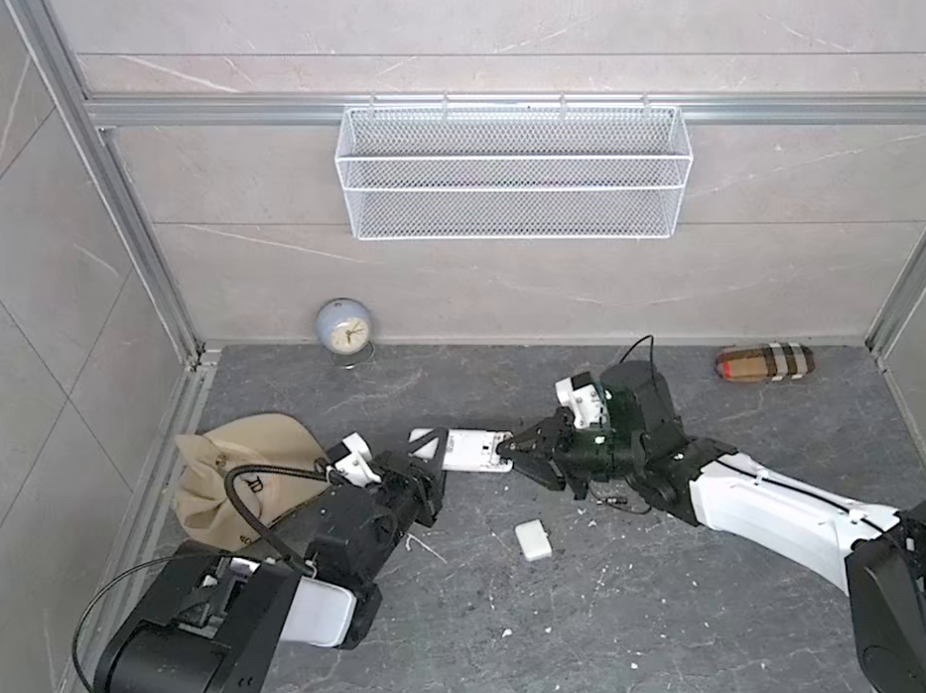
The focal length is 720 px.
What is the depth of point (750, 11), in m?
0.855
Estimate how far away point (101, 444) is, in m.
1.011
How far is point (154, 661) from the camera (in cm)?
48.2
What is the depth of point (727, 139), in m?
0.989
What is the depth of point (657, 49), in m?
0.889
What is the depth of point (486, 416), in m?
1.129
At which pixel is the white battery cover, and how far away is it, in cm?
(534, 539), 99.0 cm
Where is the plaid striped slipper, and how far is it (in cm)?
(779, 362), 116.2 cm
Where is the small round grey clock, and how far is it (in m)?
(343, 324), 1.160 m
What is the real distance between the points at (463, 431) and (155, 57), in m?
0.605
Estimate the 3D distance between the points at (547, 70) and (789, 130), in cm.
34.4
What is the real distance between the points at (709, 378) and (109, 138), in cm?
94.6
